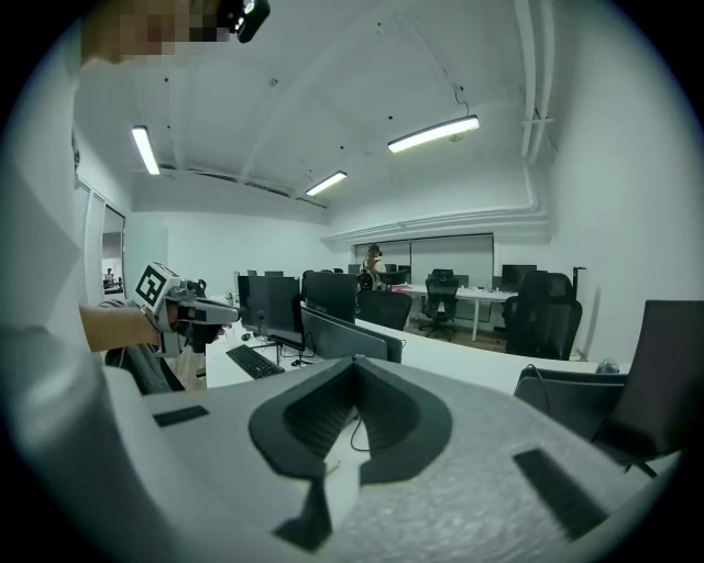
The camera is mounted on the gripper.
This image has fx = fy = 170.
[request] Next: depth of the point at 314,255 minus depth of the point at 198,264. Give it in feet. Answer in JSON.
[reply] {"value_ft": 7.1}
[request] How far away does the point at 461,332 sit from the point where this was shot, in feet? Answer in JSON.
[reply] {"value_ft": 8.8}
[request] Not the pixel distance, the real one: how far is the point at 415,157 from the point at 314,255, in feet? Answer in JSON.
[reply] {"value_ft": 12.3}
